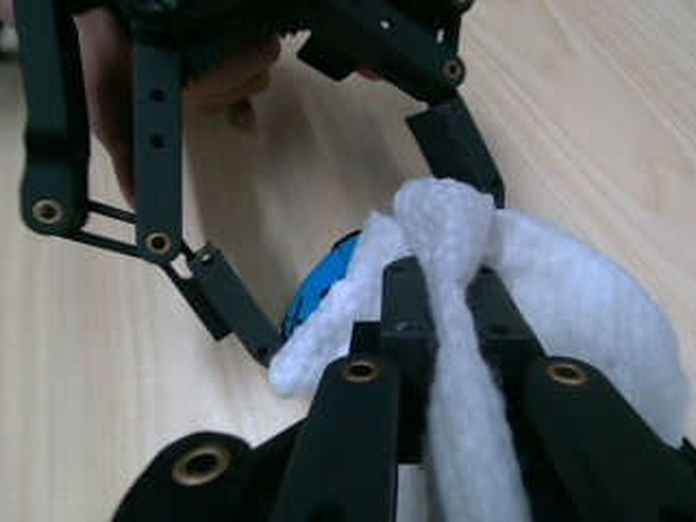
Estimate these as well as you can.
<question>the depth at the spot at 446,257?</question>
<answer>8.8 cm</answer>
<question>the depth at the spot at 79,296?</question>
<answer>17.3 cm</answer>
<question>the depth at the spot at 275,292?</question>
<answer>16.2 cm</answer>
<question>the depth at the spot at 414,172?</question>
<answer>18.0 cm</answer>
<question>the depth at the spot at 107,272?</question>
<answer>17.7 cm</answer>
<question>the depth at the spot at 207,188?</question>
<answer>19.1 cm</answer>
